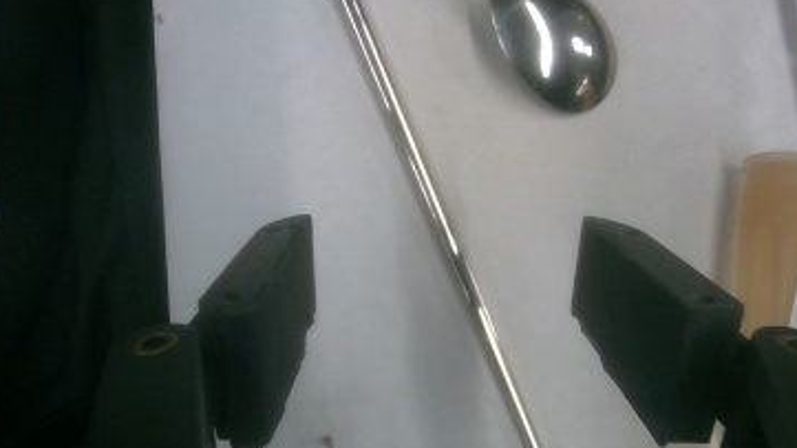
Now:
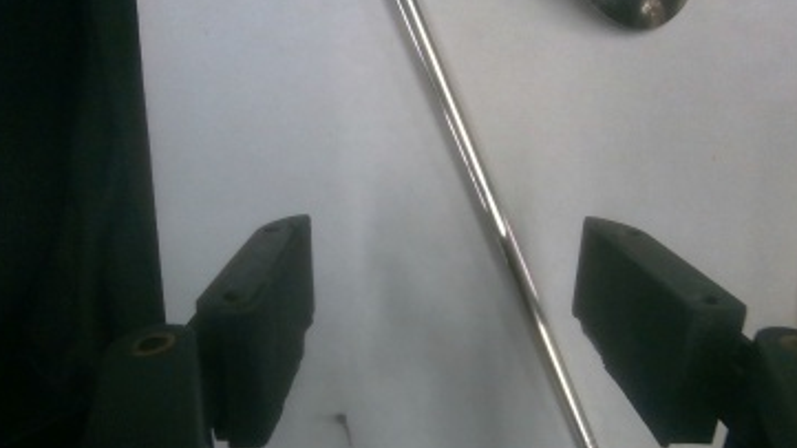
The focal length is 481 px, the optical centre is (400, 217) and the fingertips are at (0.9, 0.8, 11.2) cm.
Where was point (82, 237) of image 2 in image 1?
[78, 279]
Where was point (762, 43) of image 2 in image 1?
[669, 124]
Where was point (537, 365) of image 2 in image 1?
[494, 386]
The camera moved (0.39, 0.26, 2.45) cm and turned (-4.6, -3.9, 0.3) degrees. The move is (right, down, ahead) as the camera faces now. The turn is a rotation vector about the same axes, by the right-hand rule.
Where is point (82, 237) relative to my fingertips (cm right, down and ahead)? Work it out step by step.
Match in image 1: (78, 279)
Lens distortion: small
With the camera's turn undone = (78, 279) rotated by (4.6, 3.9, -0.3) degrees = (126, 240)
Parallax in x = 126 - 82 = 44 px
Pixels from centre = 126 - 400 = -274 px
Depth = (focal length * move right - pixels from centre * move ahead) / parallax = (481 * 0.39 - (-274) * 2.45) / 44 = (187.59 - (-671.3)) / 44 = 858.89 / 44 = 19.5 cm
Right of the camera = (x - centre x) * depth / focal length = (82 - 400) * 19.5 / 481 = -12.9 cm
Down from the camera = (y - centre y) * depth / focal length = (237 - 217) * 19.5 / 481 = 0.8 cm
Offset = (right, down, depth) - fingertips = (-12.9, 0.8, 19.5) - (0.9, 0.8, 11.2) = (-13.8, 0.0, 8.3) cm
If I closed now, would that point be between the fingertips? no
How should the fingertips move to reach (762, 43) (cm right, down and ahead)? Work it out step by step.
Match in image 1: (669, 124)
Lens distortion: small
With the camera's turn undone = (669, 124) rotated by (4.6, 3.9, -0.3) degrees = (719, 77)
Parallax in x = 719 - 762 = -43 px
Pixels from centre = 719 - 400 = 319 px
Depth = (focal length * move right - pixels from centre * move ahead) / parallax = (481 * 0.39 - 319 * 2.45) / (-43) = (187.59 - 781.55) / (-43) = -593.96 / (-43) = 13.8 cm
Right of the camera ~ 10.5 cm
Down from the camera ~ -5.1 cm
Offset = (right, down, depth) - fingertips = (10.5, -5.1, 13.8) - (0.9, 0.8, 11.2) = (9.6, -5.9, 2.6) cm
If I closed now, would that point be between the fingertips? no
